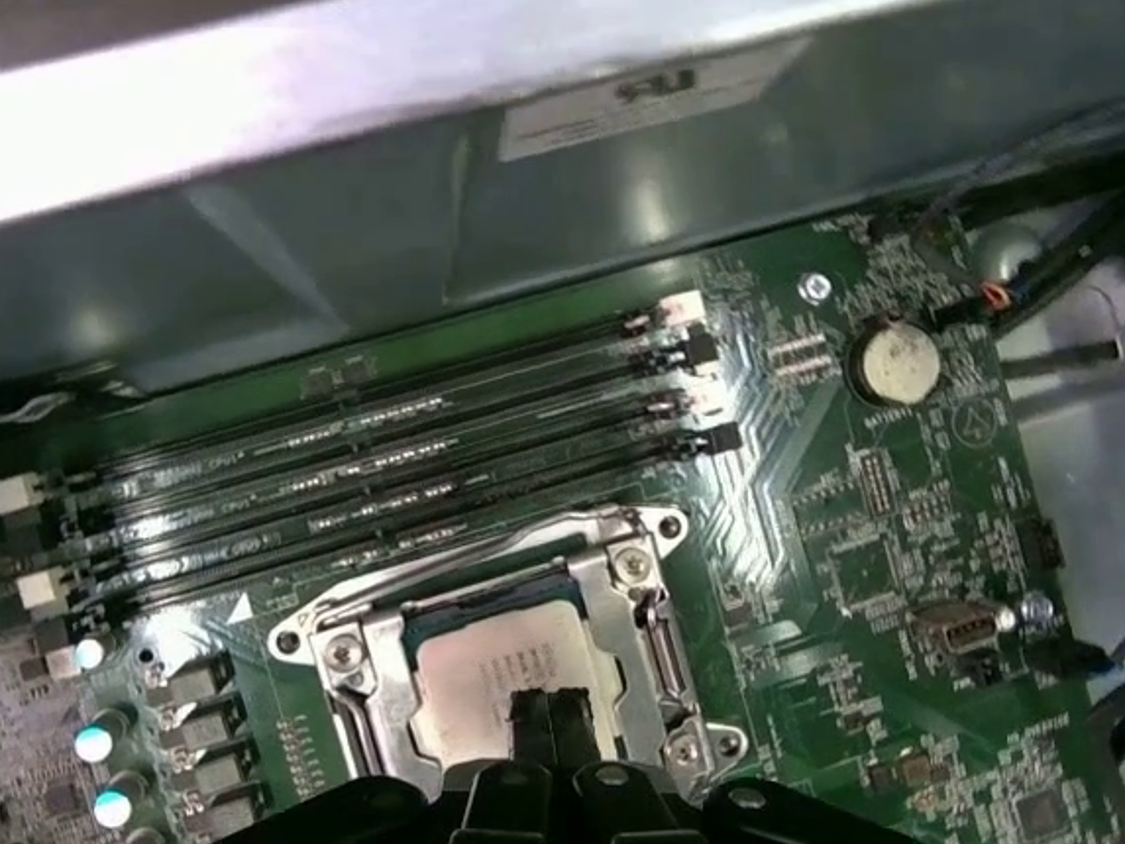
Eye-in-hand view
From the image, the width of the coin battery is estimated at 1 inch.
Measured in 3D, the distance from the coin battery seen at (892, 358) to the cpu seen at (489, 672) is 5 inches.
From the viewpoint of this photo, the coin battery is 8 inches away.
